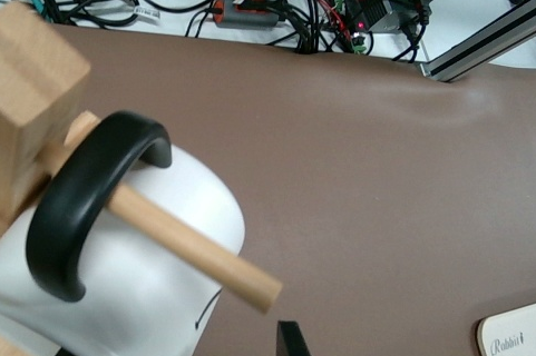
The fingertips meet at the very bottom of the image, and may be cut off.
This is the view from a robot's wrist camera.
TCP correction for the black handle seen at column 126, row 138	1.5 cm left; 8.0 cm up.
